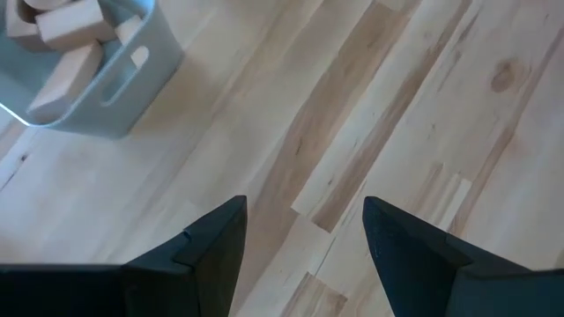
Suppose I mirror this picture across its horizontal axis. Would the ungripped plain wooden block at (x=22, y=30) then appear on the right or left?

Left.

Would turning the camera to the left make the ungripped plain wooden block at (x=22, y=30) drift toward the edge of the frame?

No.

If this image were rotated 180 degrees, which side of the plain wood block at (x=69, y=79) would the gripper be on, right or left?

Left.

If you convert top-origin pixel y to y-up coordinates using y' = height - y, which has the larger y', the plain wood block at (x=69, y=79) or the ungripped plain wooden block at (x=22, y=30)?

The ungripped plain wooden block.

